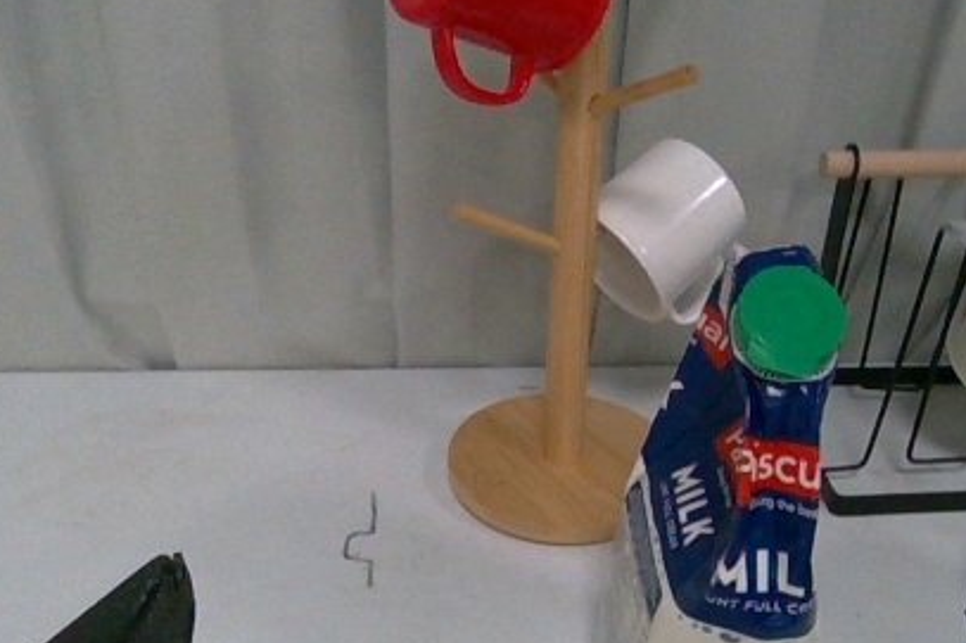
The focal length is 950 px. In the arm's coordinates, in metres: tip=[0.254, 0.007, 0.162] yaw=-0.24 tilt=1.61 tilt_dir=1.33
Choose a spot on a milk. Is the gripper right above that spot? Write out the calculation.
Milk: at (729, 544)
Spot straight below the gripper: below the image
Offset right in the image ≈ 0.067 m
Offset up in the image ≈ 0.136 m
Image right, in the arm's axes = (cos(yaw), sin(yaw)) = (cos(-0.24), sin(-0.24)) = (0.971, -0.238)
Image up, in the arm's axes = (-sin(yaw), cos(yaw)) = (0.238, 0.971)
Move = offset right × image right + offset up × image up = 0.067 × (0.971, -0.238) + 0.136 × (0.238, 0.971) = (0.097, 0.116) m
New position = tip + move = (0.254, 0.007) + (0.097, 0.116) = (0.351, 0.123) m
Length of the move = √(0.097² + 0.116²) = 0.151 m
Lined up (within 0.02 m)? 0.151 ≥ 0.02, so no
